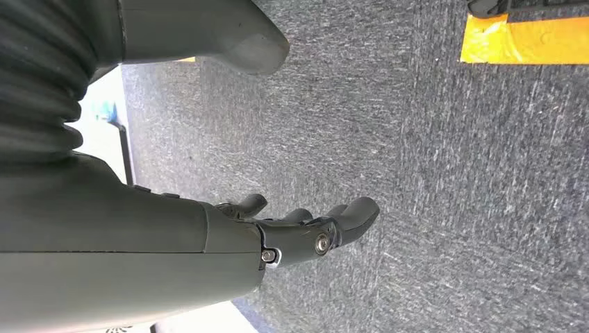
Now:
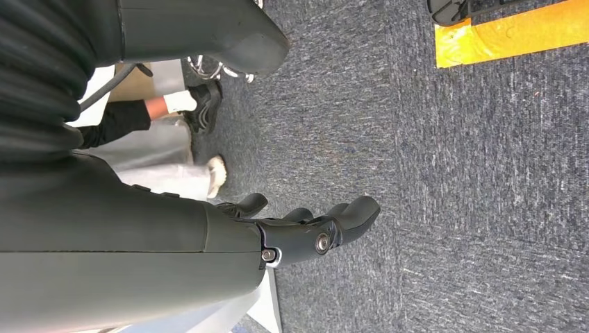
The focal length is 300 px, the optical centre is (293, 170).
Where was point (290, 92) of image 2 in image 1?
[303, 58]
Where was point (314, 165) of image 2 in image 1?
[316, 137]
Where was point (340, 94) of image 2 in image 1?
[355, 69]
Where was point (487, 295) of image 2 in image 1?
[458, 291]
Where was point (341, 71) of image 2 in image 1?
[360, 45]
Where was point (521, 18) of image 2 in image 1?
[561, 24]
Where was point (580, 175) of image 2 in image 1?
[575, 197]
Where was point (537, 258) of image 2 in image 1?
[513, 266]
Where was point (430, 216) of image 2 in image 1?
[421, 209]
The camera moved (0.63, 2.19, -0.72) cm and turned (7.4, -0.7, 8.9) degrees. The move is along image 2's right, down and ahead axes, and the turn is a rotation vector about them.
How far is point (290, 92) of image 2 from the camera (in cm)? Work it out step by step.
In image 1: (303, 58)
Lens distortion: small
Corrected for the turn = (303, 58) rotated by (-7.4, 0.7, -8.9) degrees = (292, 100)
Disparity in y = 100 - 92 = 8 px, too small to triangulate
Depth ≈ 83.3 cm
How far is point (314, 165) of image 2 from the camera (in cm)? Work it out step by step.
In image 1: (316, 137)
Lens distortion: small
Corrected for the turn = (316, 137) rotated by (-7.4, 0.7, -8.9) degrees = (317, 172)
Disparity in y = 172 - 165 = 7 px, too small to triangulate
Depth ≈ 82.6 cm
